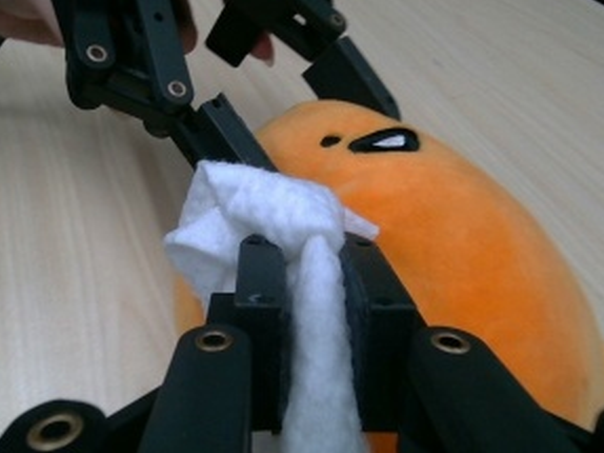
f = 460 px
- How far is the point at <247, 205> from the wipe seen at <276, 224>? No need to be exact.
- 9 mm
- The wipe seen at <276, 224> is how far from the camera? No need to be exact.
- 97 mm
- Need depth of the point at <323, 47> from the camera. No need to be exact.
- 175 mm
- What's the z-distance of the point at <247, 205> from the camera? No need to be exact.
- 101 mm
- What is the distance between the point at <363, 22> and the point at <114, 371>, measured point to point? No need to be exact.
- 349 mm
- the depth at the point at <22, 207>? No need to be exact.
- 215 mm
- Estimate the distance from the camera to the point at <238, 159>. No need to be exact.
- 124 mm
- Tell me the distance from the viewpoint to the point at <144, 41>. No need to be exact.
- 127 mm
